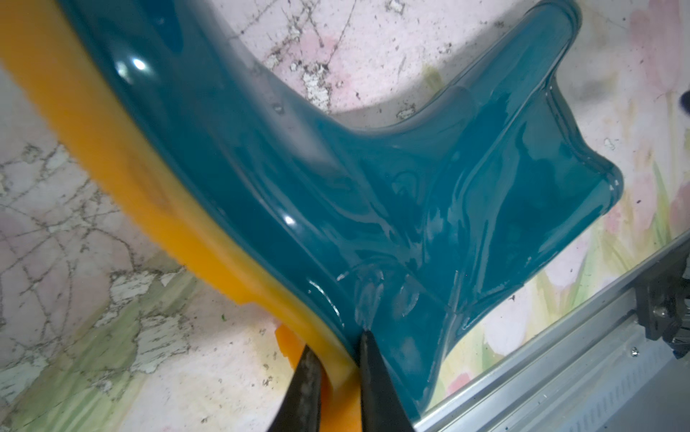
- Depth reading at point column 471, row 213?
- It's about 0.173 m away.
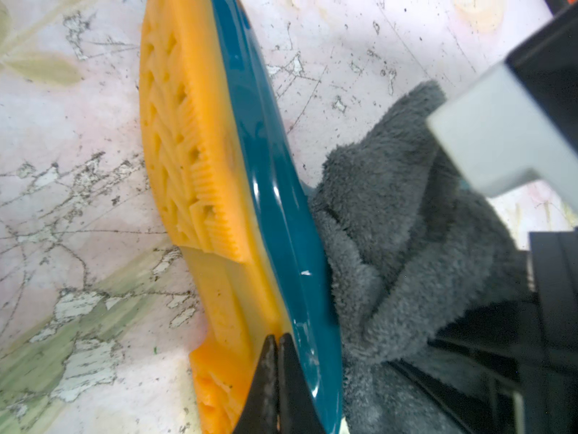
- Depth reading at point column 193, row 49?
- It's about 0.074 m away.
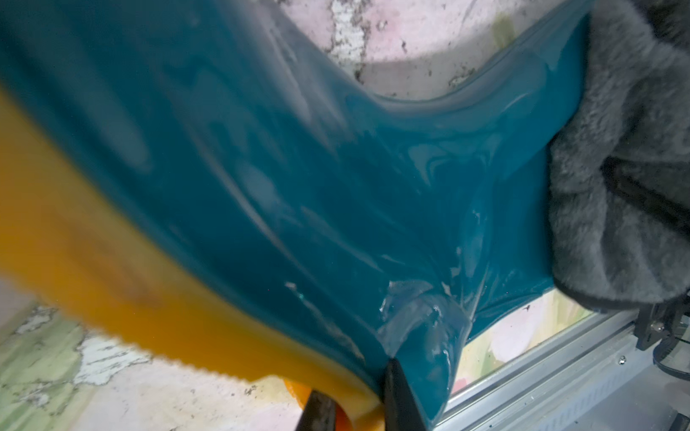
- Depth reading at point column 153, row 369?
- It's about 0.124 m away.
